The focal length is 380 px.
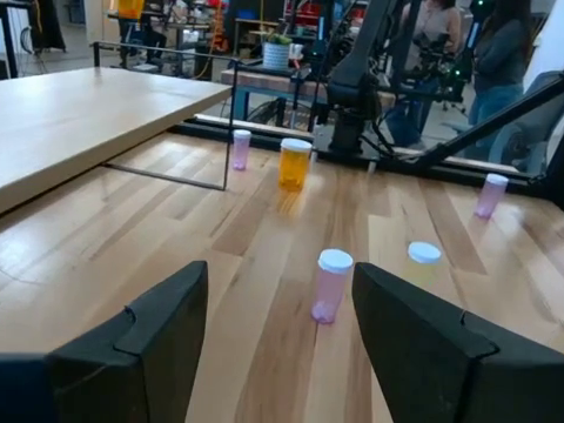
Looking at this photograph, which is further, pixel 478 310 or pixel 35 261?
pixel 478 310

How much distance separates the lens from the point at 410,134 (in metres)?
0.720

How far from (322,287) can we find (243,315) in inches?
2.84

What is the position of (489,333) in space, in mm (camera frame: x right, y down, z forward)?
(36, 21, 69)

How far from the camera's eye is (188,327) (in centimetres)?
8.0

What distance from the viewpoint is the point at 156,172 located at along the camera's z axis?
22.68 inches

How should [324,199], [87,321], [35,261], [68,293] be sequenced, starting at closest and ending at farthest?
[87,321], [68,293], [35,261], [324,199]

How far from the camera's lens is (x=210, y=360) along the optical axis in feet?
0.915

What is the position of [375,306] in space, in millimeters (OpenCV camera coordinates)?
(22, 23, 93)

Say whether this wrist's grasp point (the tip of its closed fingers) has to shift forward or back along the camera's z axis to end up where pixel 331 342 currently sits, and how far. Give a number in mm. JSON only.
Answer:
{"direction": "forward", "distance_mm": 204}

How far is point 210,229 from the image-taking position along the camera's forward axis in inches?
17.52

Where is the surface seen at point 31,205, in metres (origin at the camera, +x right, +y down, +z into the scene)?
(-0.305, -0.008, 0.438)

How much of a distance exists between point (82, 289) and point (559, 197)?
74.3 cm

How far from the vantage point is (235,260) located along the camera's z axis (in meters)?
0.398

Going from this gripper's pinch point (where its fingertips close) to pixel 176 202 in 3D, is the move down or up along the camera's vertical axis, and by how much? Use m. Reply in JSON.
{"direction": "up", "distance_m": 0.032}

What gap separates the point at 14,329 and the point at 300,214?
34.2cm

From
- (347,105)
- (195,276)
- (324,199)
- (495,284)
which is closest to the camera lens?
(195,276)

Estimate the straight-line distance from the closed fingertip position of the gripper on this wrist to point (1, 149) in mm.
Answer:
196

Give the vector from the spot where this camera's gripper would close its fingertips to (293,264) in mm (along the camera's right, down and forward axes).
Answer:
(9, 36, 294)

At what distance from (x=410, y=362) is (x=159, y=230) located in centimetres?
38.6

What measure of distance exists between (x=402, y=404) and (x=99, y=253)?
1.183 feet

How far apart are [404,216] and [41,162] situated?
1.529ft

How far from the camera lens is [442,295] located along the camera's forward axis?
393 mm

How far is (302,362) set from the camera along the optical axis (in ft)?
0.953

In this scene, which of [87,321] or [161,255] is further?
[161,255]

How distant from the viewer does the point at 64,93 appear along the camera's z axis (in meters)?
0.342

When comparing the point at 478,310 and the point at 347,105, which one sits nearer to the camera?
the point at 478,310
